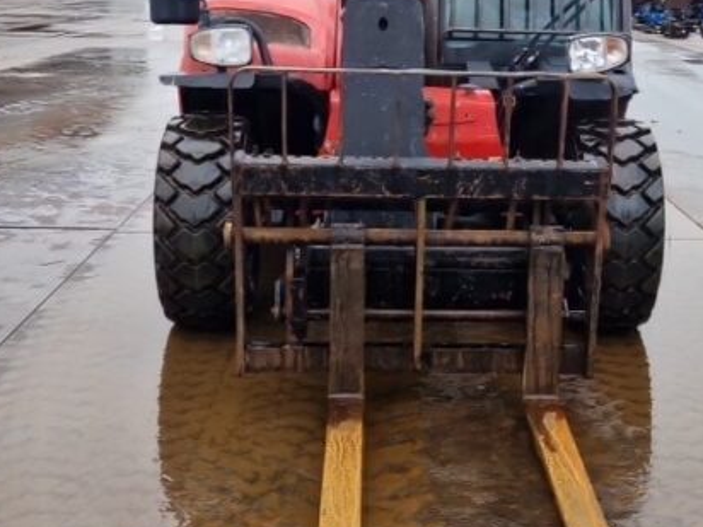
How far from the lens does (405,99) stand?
155 inches

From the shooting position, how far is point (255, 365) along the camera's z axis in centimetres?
387

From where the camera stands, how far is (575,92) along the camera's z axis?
4474 mm

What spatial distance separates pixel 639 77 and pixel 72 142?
9.66 meters

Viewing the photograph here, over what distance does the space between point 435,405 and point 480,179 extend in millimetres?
999

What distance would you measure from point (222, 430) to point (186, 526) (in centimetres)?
68

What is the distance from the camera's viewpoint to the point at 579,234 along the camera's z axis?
12.3 ft

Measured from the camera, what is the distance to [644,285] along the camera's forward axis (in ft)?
15.1

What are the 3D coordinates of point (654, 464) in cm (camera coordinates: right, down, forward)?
(106, 71, 371)

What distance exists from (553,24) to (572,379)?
1.60 meters

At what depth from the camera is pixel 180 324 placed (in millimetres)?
4895

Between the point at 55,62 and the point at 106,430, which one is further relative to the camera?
the point at 55,62

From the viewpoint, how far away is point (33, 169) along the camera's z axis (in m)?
8.58

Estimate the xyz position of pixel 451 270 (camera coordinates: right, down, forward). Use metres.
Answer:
(0.37, 0.03, 3.95)

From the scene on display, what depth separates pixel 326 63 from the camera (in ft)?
15.6

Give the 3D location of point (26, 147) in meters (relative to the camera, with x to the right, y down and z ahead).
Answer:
(-2.80, -1.01, 9.54)

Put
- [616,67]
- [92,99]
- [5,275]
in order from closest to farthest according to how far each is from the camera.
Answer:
[616,67]
[5,275]
[92,99]

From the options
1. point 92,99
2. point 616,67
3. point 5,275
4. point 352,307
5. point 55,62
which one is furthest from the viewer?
point 55,62

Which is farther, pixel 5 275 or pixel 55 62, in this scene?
pixel 55 62

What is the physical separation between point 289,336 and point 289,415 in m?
0.35

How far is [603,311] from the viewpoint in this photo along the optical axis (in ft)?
15.3

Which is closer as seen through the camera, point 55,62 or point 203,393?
point 203,393

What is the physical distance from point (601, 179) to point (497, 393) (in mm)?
1062
